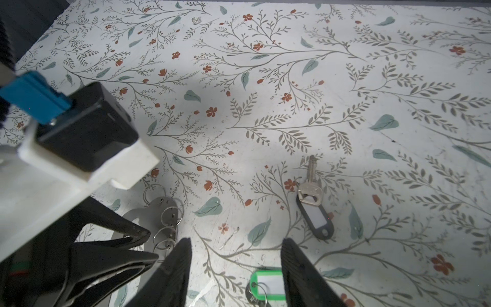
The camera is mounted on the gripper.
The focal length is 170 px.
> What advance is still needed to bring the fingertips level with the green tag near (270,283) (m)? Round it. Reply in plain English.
The gripper's remaining advance to be level with the green tag near (270,283) is 0.03 m.
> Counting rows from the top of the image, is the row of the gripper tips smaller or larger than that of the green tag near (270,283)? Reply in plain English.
The row number is smaller for the gripper tips.
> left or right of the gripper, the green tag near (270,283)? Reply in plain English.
Relative to the gripper, the green tag near (270,283) is on the right.
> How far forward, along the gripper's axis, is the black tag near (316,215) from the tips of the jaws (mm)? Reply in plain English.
The approach-axis offset between the TCP and the black tag near (316,215) is 68 mm.
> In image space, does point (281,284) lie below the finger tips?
Yes.
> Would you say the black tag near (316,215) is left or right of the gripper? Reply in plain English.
With respect to the fingers, the black tag near (316,215) is located on the right.
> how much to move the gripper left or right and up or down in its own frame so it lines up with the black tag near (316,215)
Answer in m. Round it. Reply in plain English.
To center the black tag near (316,215) on the tool axis, the gripper moves 0.08 m right and 0.05 m down.
